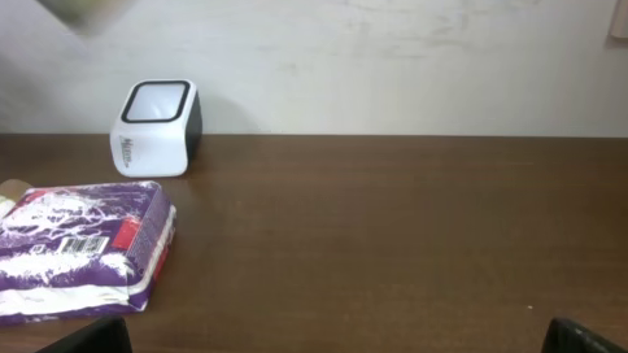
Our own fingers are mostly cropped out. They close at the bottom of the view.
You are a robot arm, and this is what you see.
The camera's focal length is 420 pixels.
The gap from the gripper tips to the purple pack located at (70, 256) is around 11.0 in.
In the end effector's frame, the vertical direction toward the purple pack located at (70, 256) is down.
